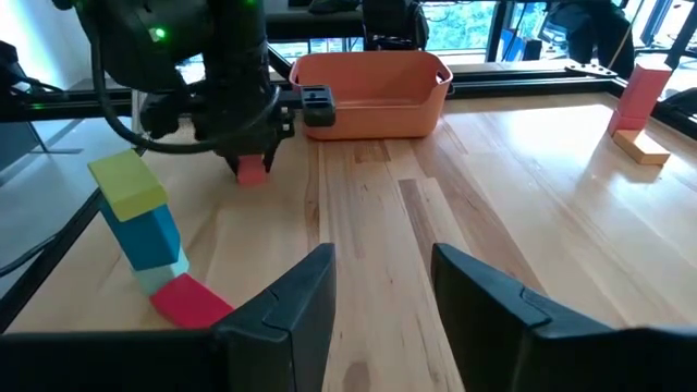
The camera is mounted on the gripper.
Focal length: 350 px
> Please tell me the depth of the yellow-green block at (x=130, y=186) as seen from the camera.
A: 213 mm
B: 441 mm
C: 103 mm
A
> What's the 3D distance the yellow-green block at (x=130, y=186) to the spot at (x=41, y=338)?
A: 328 mm
B: 521 mm
C: 131 mm
D: 207 mm
D
> what is distance of the spot at (x=584, y=29) to the camera
A: 4893 mm
B: 2441 mm
B
> How much distance separates the camera from the spot at (x=264, y=47)?
A: 305 mm
B: 200 mm
A
> Let me know the depth of the spot at (x=476, y=342).
A: 76 mm
B: 8 mm
C: 17 mm
D: 36 mm
A
> Which object has the greater depth, the spot at (x=243, y=229) or the spot at (x=439, y=126)?
A: the spot at (x=439, y=126)
B: the spot at (x=243, y=229)
A
> Does the spot at (x=524, y=147) fall at a range of less than 860 mm from the camera?
A: No
B: Yes
B
> Find the distance between the spot at (x=41, y=338) and the camera.
A: 36 mm
B: 17 mm
A
